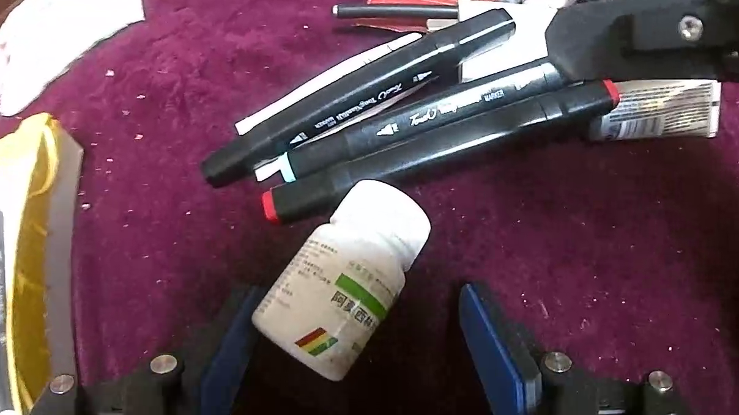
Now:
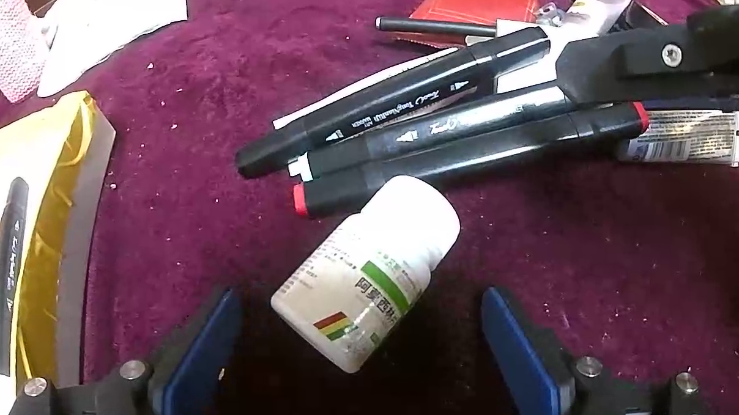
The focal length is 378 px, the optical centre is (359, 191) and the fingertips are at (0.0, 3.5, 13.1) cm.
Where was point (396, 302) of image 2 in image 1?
[373, 311]
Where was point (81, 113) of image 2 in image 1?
[45, 139]
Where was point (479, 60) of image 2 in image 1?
[442, 48]
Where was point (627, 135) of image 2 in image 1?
[597, 115]
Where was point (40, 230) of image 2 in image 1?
[20, 267]
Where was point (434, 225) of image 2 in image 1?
[402, 229]
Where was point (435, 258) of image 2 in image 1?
[407, 260]
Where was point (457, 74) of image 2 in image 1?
[420, 65]
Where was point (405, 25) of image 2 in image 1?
[364, 11]
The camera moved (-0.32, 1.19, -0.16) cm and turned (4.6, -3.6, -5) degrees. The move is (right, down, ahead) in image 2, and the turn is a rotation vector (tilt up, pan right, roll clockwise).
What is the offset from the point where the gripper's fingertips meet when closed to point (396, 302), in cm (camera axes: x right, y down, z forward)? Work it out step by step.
Same point in image 1: (373, 311)
Lens distortion: small
Without the rotation = (373, 311) rotated by (-4.6, 3.6, 5) degrees = (385, 348)
Parallax in y = 348 − 302 = 46 px
Pixels from centre = 348 − 191 = 157 px
Depth = (focal length × move down − pixels from centre × move ahead) ÷ parallax = (378 × 1.19 − 157 × (-0.16)) ÷ 46 = (449.82 − (-25.12)) ÷ 46 = 474.94 ÷ 46 = 10.3 cm
Right of the camera ≈ 1.1 cm
Down from the camera ≈ 3.2 cm
Offset = (right, down, depth) − fingertips = (1.1, 3.2, 10.3) − (0.0, 3.5, 13.1) = (1.1, -0.3, -2.8) cm
Between the fingers? maybe
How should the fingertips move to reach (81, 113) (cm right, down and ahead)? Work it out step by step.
Same point in image 1: (45, 139)
Lens distortion: too large to triangulate
Depth by eye ≈ 15.9 cm
Right of the camera ≈ -14.9 cm
Down from the camera ≈ -4.1 cm
Offset = (right, down, depth) − fingertips = (-14.9, -4.1, 15.9) − (0.0, 3.5, 13.1) = (-14.9, -7.6, 2.8) cm
Between the fingers? no
